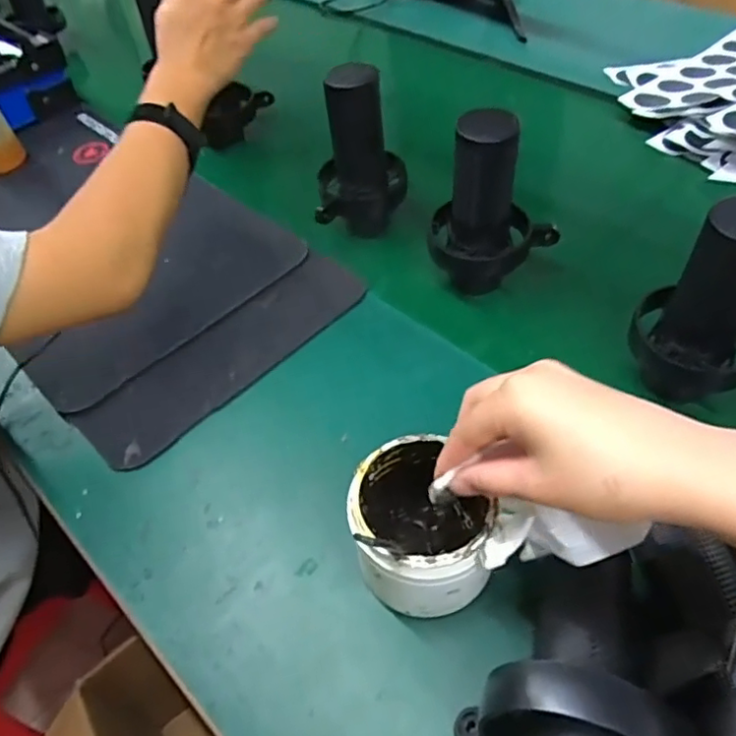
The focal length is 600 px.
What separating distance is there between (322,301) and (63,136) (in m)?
0.521

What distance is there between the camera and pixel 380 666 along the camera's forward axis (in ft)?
1.310

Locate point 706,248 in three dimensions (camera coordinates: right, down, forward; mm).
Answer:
(236, -83, 417)

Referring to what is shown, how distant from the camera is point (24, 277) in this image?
0.451 meters

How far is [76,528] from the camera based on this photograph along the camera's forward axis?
0.475 m

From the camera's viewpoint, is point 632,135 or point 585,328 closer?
point 585,328

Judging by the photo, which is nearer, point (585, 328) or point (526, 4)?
point (585, 328)

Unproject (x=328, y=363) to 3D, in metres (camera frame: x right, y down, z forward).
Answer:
(-0.036, -0.004, 0.548)

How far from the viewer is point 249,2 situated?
583 mm

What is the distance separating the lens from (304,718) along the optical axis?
386mm

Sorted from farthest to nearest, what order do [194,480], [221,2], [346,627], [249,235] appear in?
1. [249,235]
2. [221,2]
3. [194,480]
4. [346,627]

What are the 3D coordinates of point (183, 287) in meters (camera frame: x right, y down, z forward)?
(-0.196, -0.085, 0.636)

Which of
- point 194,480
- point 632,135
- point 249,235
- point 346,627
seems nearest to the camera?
point 346,627

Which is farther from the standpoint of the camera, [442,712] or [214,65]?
[214,65]

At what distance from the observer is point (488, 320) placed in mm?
651

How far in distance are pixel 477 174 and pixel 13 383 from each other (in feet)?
1.537

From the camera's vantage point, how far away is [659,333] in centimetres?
50.2

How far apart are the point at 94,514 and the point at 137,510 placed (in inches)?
1.37

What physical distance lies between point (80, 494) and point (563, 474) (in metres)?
0.402

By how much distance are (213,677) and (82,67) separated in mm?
1136

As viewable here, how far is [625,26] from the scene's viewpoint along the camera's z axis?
1.005 meters

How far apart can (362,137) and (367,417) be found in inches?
11.59

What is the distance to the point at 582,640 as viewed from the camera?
334 millimetres
